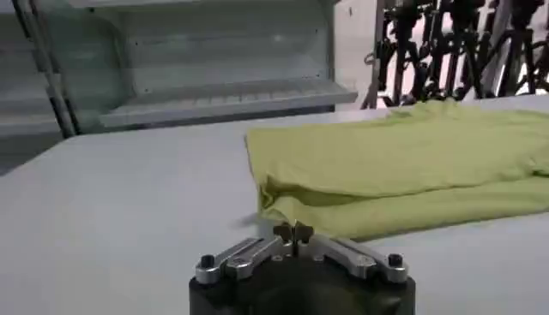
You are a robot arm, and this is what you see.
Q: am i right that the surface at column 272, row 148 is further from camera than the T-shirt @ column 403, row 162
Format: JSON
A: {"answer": true}
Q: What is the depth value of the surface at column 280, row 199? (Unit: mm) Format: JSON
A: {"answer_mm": 273}
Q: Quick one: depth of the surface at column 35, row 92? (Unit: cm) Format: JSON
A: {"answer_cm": 122.2}
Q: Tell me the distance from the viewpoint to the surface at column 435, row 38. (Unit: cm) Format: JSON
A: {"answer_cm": 111.9}
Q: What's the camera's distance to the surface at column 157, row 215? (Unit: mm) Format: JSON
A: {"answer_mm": 281}
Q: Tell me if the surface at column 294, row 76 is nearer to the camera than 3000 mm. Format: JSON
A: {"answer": true}
